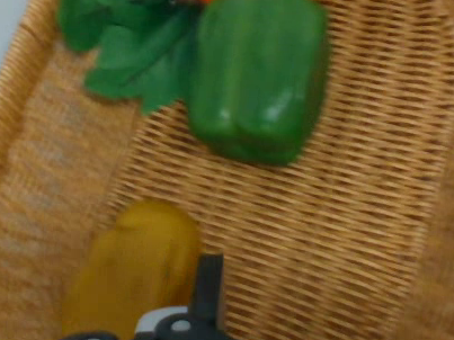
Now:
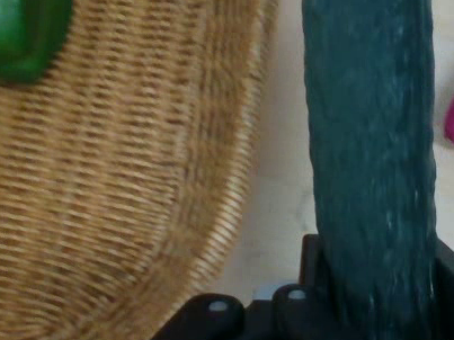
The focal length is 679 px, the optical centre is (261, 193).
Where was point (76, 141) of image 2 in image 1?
[315, 224]
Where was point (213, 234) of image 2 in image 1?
out of view
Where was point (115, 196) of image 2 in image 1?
[348, 282]
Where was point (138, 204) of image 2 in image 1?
[370, 293]
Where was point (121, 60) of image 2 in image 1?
[364, 151]
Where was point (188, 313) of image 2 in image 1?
on the gripper
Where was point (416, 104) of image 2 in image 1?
out of view
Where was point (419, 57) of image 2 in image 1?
out of view
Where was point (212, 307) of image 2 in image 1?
on the gripper
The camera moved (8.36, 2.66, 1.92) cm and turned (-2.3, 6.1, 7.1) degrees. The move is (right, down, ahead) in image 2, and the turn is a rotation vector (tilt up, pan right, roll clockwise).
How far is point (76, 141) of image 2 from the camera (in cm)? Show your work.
In image 1: (315, 224)
Lens distortion: small
With the camera's turn undone = (315, 224) rotated by (2.3, -6.1, -7.1) degrees = (244, 194)
Shift in x = 244 − 76 = 168 px
Pixels from centre = 244 − 261 = -17 px
Depth = (focal length × move right − pixels from centre × move ahead) / shift = (679 × 8.36 − (-17) × 1.92) / 168 = (5676.44 − (-32.64)) / 168 = 5709.08 / 168 = 34.0 cm
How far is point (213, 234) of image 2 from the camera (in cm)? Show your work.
In image 1: out of view, so can't triangulate
Depth ≈ 24.9 cm
